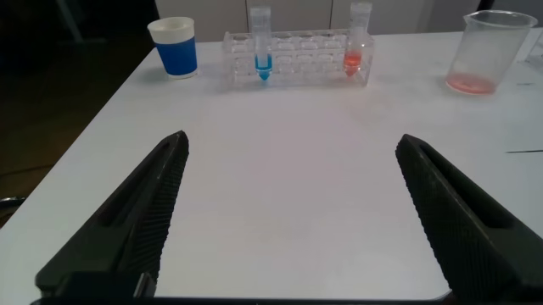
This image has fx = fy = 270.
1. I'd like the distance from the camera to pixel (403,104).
Looks like 0.413 m.
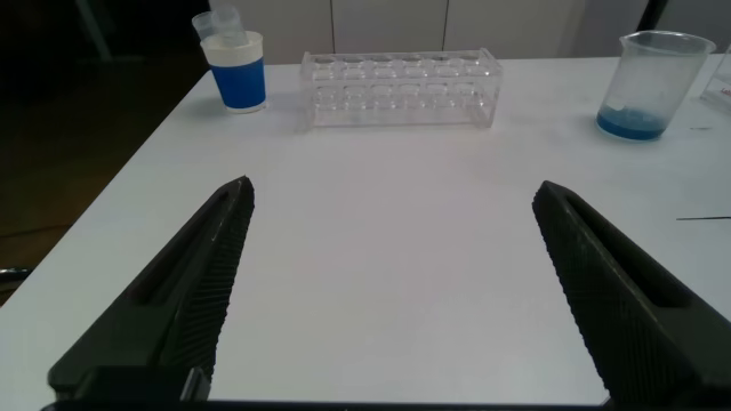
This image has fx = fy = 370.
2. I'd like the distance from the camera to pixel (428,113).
Looks like 0.467 m.
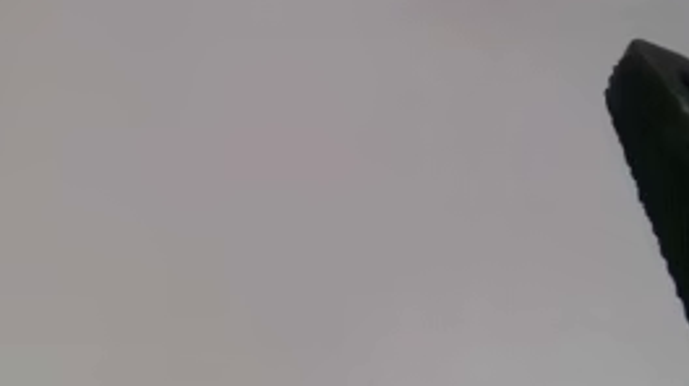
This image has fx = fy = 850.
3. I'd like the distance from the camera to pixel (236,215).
Looks like 0.297 m.
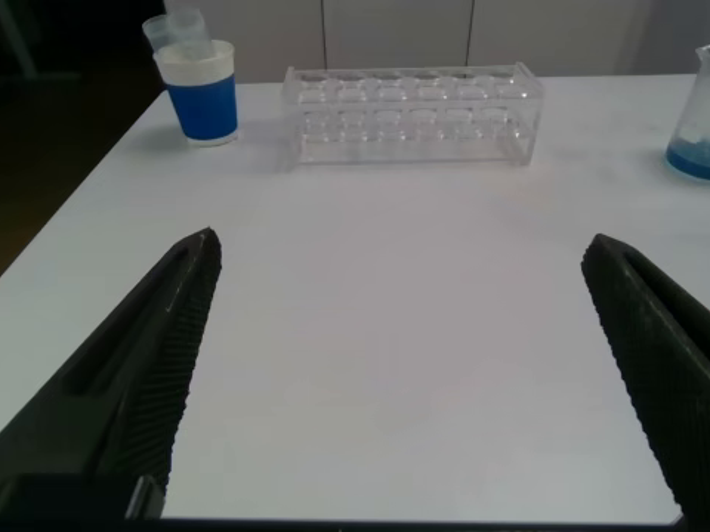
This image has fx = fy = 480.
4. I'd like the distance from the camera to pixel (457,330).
Looks like 0.303 m.
